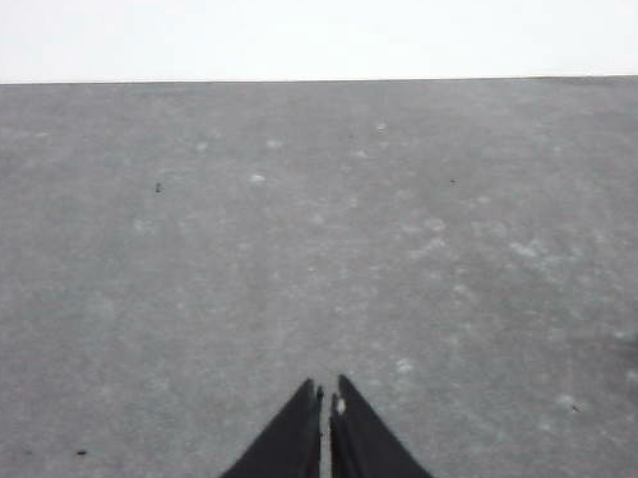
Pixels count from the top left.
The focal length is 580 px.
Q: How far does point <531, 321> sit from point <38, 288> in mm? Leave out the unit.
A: 286
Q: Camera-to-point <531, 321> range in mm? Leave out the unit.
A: 325
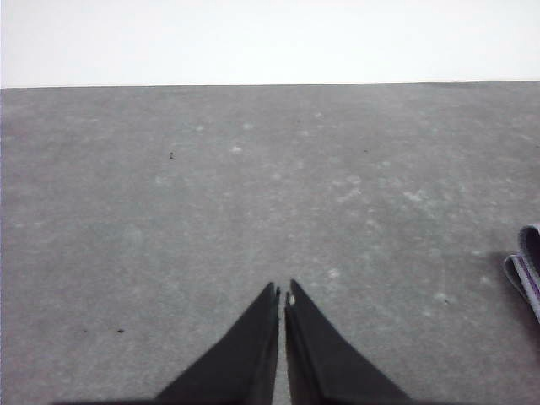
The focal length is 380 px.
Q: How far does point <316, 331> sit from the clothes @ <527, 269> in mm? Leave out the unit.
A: 247
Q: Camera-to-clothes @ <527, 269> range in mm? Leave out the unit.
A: 274
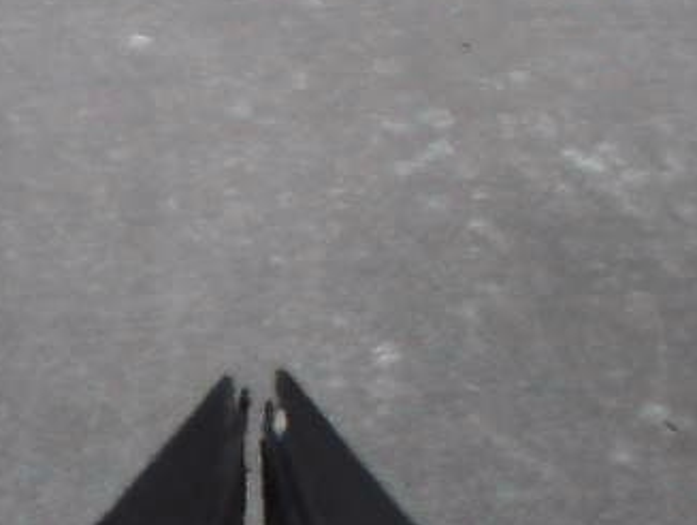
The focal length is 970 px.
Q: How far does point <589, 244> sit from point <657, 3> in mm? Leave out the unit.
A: 241
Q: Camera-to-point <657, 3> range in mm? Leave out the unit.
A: 537
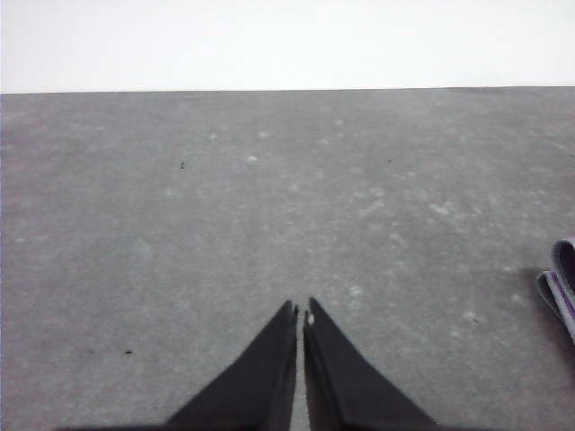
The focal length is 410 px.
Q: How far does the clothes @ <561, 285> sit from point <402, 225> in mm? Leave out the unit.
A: 130
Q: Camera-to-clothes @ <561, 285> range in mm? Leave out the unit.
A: 273
